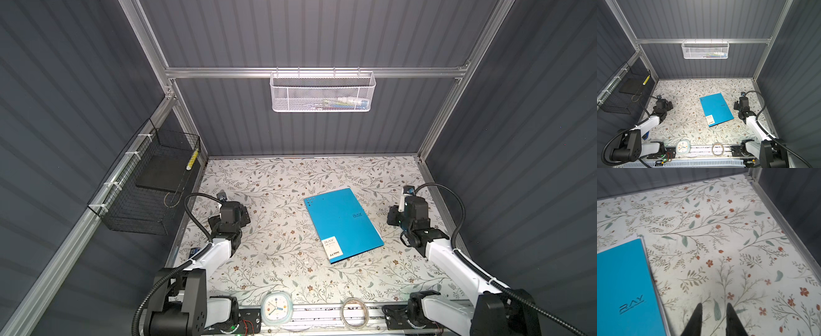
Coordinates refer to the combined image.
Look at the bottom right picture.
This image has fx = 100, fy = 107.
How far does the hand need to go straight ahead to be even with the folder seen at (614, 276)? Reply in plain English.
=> That'd be 0.108 metres.
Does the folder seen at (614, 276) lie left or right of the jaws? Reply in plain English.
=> Left.
